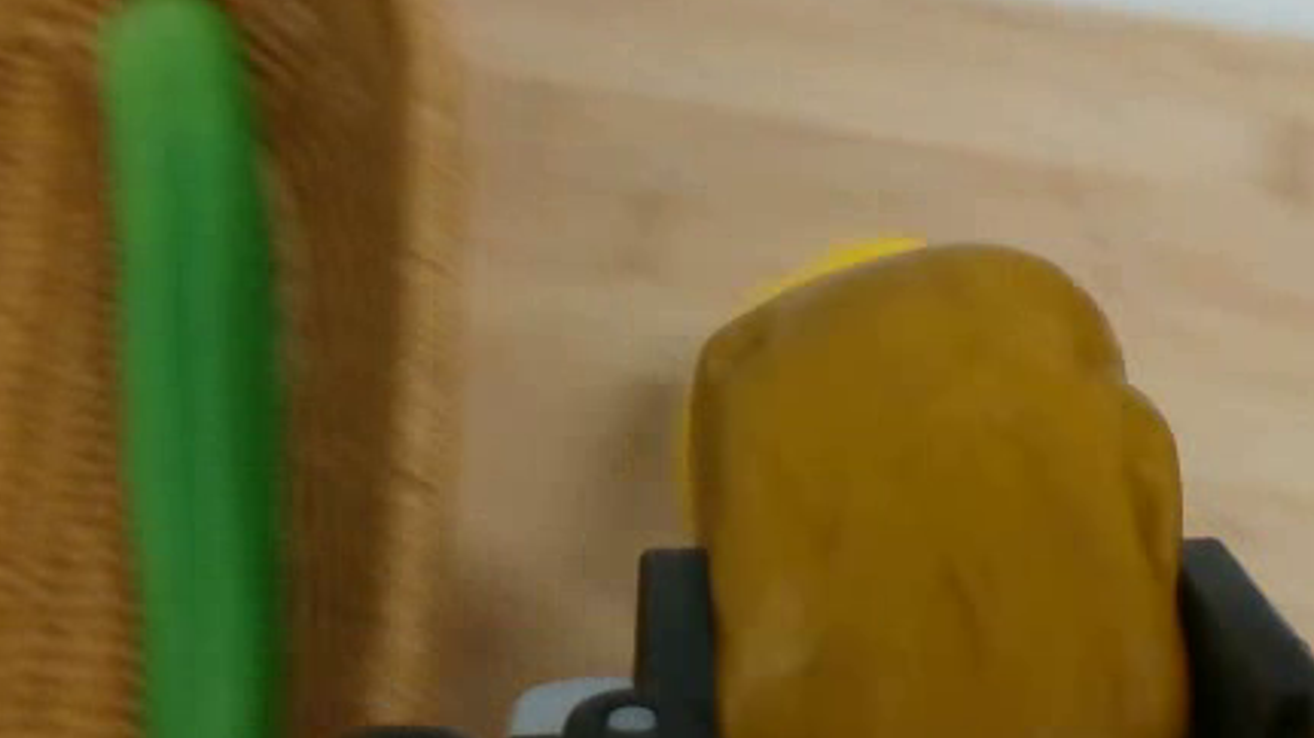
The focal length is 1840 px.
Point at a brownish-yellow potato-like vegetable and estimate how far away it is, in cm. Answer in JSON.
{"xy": [934, 471], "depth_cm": 16.9}
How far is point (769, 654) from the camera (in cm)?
16.4
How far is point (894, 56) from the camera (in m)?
0.447
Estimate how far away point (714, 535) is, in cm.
17.8
